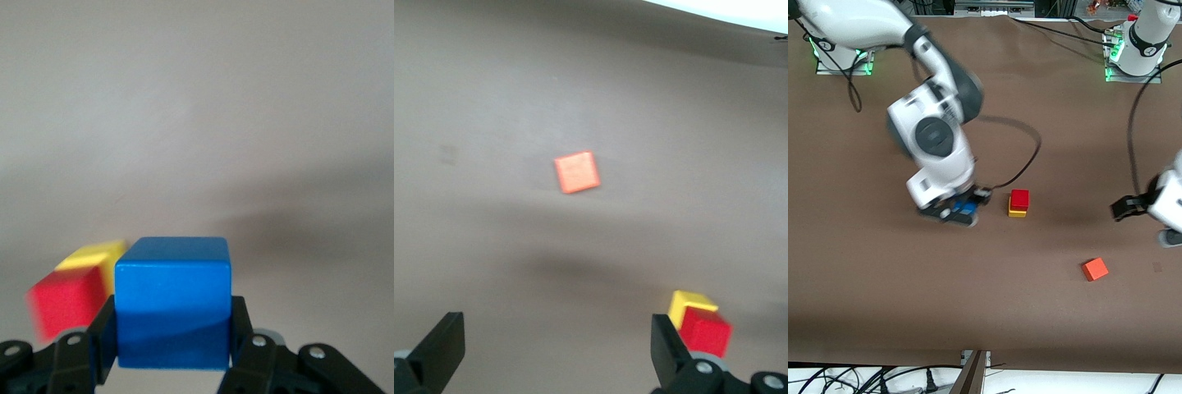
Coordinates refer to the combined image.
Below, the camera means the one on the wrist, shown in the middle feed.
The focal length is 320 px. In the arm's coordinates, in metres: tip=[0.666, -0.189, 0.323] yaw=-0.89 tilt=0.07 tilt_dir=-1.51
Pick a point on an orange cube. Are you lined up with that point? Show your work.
Orange cube: at (578, 172)
Where the gripper would land: (559, 213)
Offset right in the picture ≈ 0.028 m
Offset up in the picture ≈ 0.063 m
Picture right, in the arm's axes = (cos(yaw), sin(yaw)) = (cos(-0.89), sin(-0.89)) = (0.629, -0.777)
Picture up, in the arm's axes = (-sin(yaw), cos(yaw)) = (0.777, 0.629)
Move = offset right · picture right + offset up · picture up = 0.028 · (0.629, -0.777) + 0.063 · (0.777, 0.629) = (0.067, 0.018) m
Goal = tip + move = (0.666, -0.189) + (0.067, 0.018) = (0.733, -0.171) m
Distance to move = √(0.067² + 0.018²) = 0.069 m
Lined up (within 0.02 m)? 0.069 ≥ 0.02, so no
